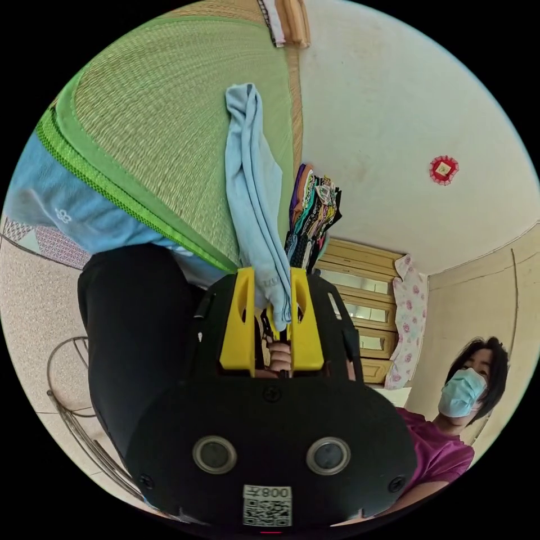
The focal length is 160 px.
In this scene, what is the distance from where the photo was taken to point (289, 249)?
1278 mm

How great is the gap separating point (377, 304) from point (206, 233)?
2.617 metres

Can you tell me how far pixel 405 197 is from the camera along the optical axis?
46.51 inches

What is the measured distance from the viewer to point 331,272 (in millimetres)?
2372

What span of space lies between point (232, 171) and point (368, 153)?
138.8 centimetres

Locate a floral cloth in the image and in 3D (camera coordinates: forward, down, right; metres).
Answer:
(408, 314), at (1.907, 0.625, 2.146)

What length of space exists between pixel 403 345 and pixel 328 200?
2.382 metres

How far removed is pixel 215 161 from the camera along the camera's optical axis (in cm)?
23.3

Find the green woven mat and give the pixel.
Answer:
(169,135)

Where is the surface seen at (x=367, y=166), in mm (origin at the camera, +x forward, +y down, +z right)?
(1076, -982, 855)

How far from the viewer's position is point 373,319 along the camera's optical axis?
211.8 centimetres

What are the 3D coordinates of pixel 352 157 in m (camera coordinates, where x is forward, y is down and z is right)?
(1.044, -1.030, 0.696)

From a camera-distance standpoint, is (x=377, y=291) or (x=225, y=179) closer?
(x=225, y=179)

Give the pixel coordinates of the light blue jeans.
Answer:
(254, 185)

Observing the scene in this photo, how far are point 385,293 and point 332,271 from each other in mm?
969

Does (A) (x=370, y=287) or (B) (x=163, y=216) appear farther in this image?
(A) (x=370, y=287)

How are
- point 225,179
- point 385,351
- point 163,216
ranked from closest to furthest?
1. point 163,216
2. point 225,179
3. point 385,351

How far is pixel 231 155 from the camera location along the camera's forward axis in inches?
9.88

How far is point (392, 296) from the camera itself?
2.095m

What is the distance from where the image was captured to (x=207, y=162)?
21.5 centimetres
